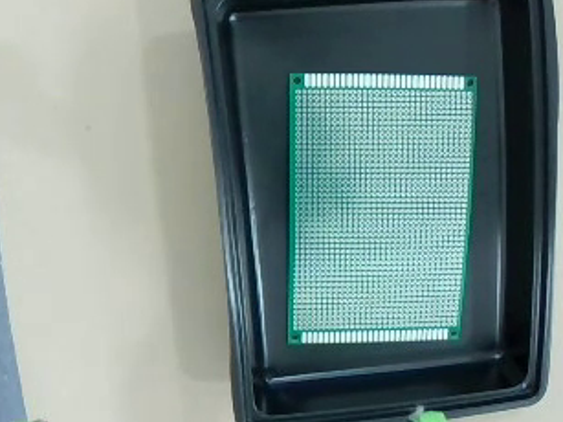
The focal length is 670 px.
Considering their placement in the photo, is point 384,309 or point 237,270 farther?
point 384,309

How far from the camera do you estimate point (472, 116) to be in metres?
0.273

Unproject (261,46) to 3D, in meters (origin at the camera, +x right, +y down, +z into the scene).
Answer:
(-0.008, -0.066, 0.262)

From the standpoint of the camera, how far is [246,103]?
26.8cm

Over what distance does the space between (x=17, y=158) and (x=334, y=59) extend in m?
0.142

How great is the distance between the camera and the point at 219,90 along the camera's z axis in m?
0.237

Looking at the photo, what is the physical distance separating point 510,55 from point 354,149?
3.04 inches

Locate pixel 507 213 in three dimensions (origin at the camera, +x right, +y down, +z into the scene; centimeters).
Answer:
(10.0, 0.1, 28.1)

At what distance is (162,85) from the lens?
266 millimetres

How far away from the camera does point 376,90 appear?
0.269 meters

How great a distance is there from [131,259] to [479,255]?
15.5 centimetres

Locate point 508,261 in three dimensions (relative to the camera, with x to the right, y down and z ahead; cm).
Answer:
(10.2, 2.2, 28.4)

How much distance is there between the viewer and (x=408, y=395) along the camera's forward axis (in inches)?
11.24

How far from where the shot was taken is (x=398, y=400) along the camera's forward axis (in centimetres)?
28.3

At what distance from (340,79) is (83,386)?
0.602 ft

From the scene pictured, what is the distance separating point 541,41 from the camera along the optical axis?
0.243 m

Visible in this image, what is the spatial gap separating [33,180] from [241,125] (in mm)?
94

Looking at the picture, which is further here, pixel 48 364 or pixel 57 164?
pixel 48 364

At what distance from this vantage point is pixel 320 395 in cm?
28.9

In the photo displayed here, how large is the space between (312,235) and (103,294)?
0.317 feet
